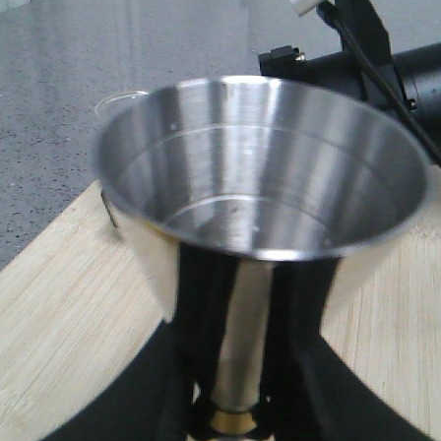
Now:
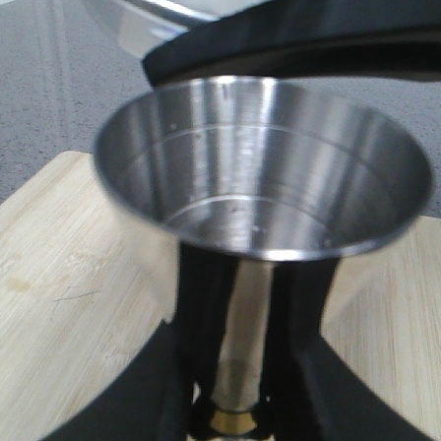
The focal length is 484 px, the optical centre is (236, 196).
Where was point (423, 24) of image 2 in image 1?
moved
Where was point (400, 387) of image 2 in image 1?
out of view
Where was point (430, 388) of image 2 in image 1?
out of view
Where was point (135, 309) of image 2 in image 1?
hidden
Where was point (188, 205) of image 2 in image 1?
moved
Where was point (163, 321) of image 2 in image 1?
on the gripper
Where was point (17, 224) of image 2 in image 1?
hidden
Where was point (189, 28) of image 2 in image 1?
out of view
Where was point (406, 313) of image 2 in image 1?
out of view
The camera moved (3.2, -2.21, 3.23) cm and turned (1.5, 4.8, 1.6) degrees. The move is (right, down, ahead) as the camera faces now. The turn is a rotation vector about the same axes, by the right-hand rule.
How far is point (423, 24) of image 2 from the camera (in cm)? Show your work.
In image 1: it moved, so can't triangulate
Depth by eye ~ 7.9 cm
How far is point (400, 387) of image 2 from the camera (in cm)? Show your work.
In image 1: out of view, so can't triangulate
Depth by eye ~ 19.8 cm
